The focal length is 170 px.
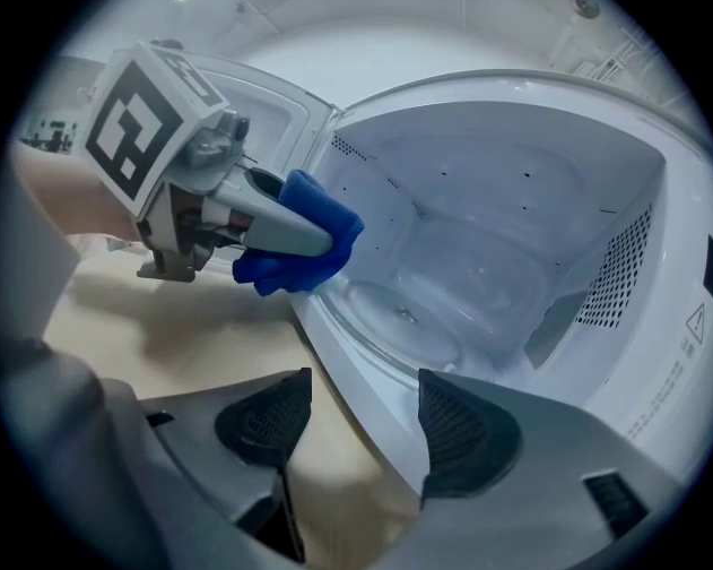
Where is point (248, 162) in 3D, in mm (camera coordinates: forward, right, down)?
(114, -93, -106)

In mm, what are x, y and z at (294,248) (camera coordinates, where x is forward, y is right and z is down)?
(131, -50, -29)

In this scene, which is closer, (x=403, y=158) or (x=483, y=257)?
(x=403, y=158)

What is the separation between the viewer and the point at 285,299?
0.727ft

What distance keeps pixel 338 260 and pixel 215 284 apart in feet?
0.549

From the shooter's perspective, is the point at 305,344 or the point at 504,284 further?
the point at 504,284

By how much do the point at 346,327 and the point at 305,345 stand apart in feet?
0.218

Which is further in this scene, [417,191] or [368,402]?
[417,191]

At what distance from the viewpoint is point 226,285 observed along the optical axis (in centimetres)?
19.3

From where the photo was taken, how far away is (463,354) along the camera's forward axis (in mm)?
188

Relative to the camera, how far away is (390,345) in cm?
13.8

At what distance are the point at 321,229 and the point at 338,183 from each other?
0.441 ft

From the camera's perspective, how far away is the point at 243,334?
0.149 m

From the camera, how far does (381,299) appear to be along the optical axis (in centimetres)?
23.8

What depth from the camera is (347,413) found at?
118 mm

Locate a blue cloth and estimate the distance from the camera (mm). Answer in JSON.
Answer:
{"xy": [323, 205], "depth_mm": 128}

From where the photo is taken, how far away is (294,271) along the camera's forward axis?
0.524 feet

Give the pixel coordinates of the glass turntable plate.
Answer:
(408, 318)

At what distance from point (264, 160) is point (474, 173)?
250 mm
